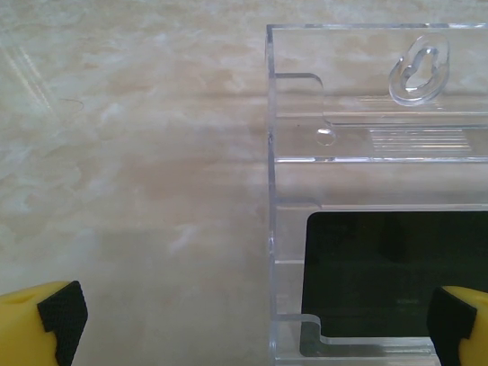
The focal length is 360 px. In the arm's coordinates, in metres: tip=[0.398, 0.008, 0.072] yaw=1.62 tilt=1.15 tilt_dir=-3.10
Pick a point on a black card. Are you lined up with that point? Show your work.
Black card: pixel (403, 269)
Going straight down, the gripper lands at: (252, 355)
Error right in the picture ≈ 0.044 m
Error up in the picture ≈ 0.011 m
Picture right, in the arm's axes = (cos(yaw), sin(yaw)) = (cos(1.62), sin(1.62)) = (-0.049, 0.999)
Picture up, in the arm's axes = (-sin(yaw), cos(yaw)) = (-0.999, -0.049)
Move = error right × picture right + error up × picture up = 0.044 × (-0.049, 0.999) + 0.011 × (-0.999, -0.049) = (-0.013, 0.043) m
New position = tip + move = (0.398, 0.008) + (-0.013, 0.043) = (0.385, 0.051) m
Distance to move = √((-0.013)² + 0.043²) = 0.045 m
Lined up (within 0.02 m)? 0.045 ≥ 0.02, so no
